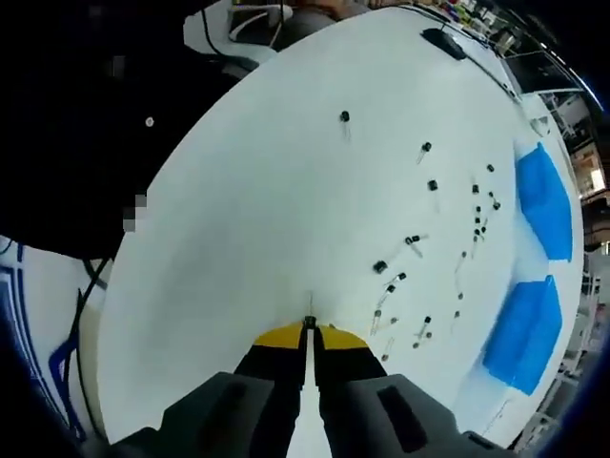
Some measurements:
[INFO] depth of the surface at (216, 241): 13.1cm
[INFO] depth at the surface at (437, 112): 16.0cm
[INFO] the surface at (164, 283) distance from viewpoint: 12.4cm
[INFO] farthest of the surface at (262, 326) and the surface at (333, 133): the surface at (333, 133)
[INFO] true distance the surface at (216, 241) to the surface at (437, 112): 24.9cm
